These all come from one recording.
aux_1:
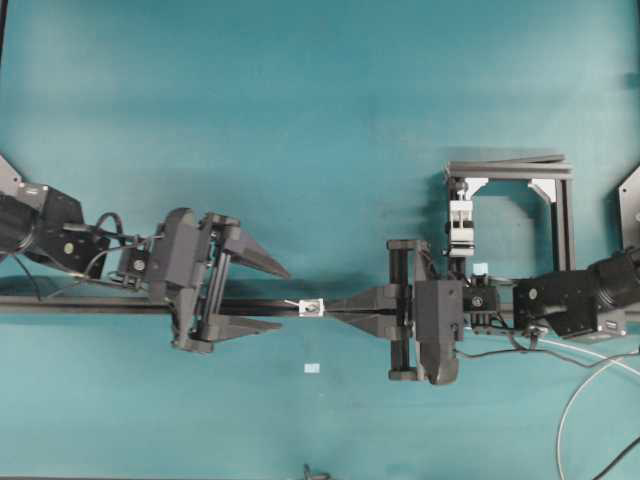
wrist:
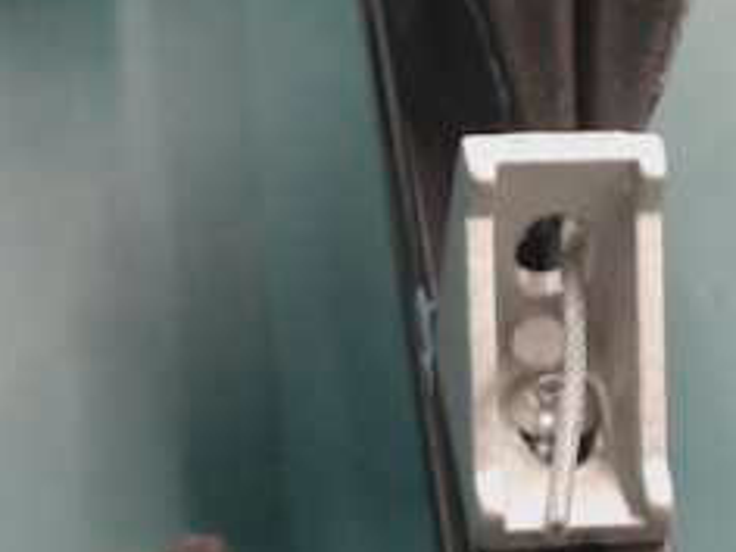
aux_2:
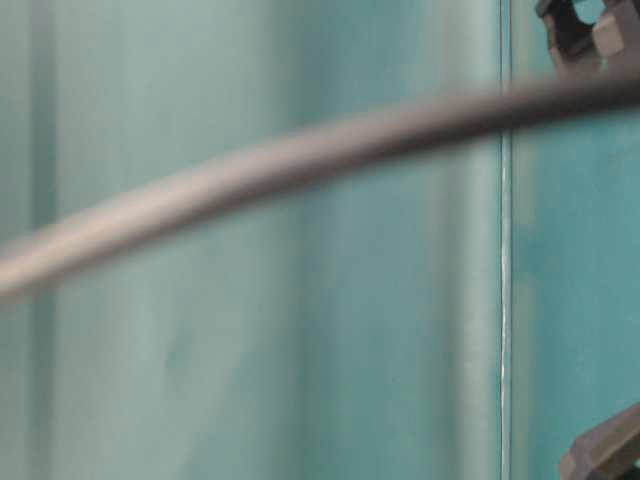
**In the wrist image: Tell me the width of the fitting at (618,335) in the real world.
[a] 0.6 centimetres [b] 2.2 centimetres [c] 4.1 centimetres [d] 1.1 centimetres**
[b] 2.2 centimetres

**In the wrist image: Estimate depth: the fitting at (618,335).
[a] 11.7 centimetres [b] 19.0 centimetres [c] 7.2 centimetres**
[b] 19.0 centimetres

